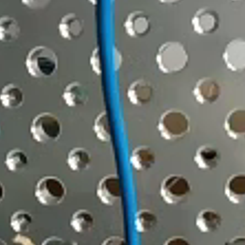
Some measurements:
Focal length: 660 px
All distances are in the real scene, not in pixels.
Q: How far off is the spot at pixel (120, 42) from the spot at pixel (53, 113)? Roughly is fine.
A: approximately 1 inch
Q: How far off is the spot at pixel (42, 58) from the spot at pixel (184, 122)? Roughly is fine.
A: approximately 2 inches
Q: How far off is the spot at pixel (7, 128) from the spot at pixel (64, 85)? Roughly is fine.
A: approximately 1 inch
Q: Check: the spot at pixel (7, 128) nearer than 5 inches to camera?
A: no
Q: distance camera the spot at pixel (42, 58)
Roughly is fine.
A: approximately 8 inches
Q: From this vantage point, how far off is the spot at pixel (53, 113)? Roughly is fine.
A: approximately 8 inches
